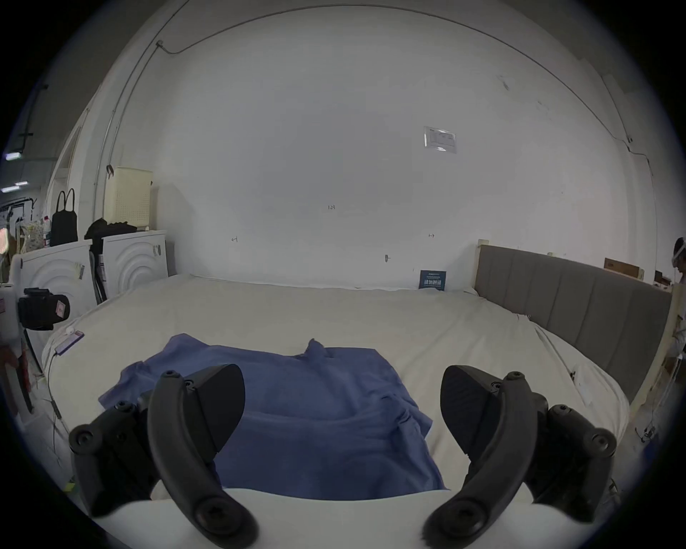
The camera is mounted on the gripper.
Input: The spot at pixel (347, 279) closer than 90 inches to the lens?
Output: yes
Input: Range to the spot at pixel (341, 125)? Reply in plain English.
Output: The camera is 41.0 inches from the spot at pixel (341, 125).
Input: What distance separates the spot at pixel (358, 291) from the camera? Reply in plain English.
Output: Its depth is about 43.6 inches.
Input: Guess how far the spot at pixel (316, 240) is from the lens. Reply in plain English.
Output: It's roughly 47.1 inches from the lens.
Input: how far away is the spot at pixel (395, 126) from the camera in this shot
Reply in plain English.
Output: About 40.4 inches.
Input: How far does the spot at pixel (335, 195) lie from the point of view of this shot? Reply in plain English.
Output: 44.9 inches.
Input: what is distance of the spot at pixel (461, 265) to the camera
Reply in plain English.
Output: Approximately 46.5 inches.
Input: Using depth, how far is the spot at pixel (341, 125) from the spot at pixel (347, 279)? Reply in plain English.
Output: roughly 38.4 inches
